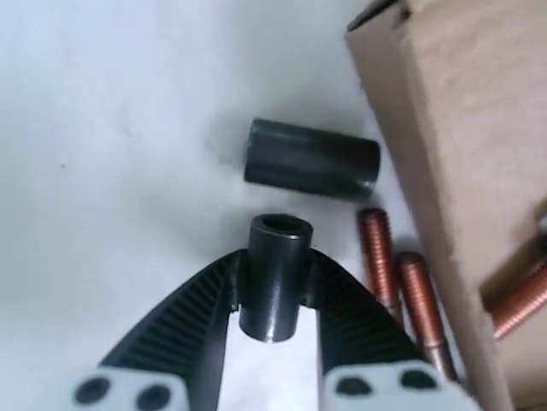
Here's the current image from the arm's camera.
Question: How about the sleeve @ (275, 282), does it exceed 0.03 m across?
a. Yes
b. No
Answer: b.

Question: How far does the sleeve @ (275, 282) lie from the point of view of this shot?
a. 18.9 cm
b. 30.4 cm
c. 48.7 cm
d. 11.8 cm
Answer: d.

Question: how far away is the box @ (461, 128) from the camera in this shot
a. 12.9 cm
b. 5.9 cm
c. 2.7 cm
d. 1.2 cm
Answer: a.

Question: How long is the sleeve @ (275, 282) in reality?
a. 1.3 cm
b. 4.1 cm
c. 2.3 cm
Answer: b.

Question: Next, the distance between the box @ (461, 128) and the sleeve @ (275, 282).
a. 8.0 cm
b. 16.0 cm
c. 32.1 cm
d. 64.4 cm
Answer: a.

